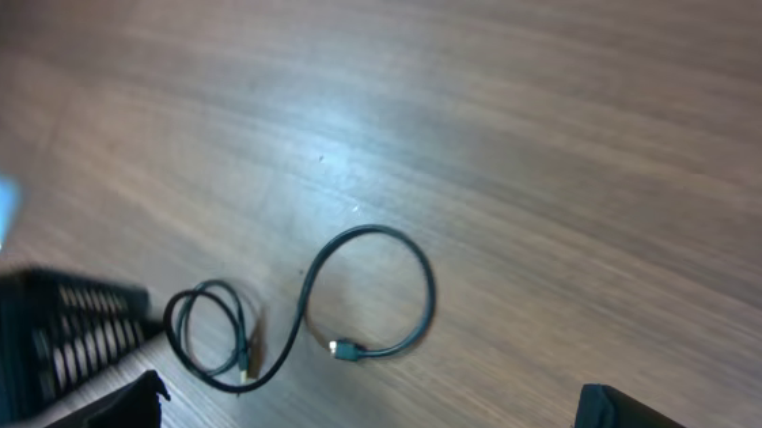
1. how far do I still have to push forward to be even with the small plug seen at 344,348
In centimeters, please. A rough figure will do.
Approx. 22 cm.
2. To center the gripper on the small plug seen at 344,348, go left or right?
left
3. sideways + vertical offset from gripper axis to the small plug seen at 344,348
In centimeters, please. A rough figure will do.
Left: 3 cm; down: 16 cm.
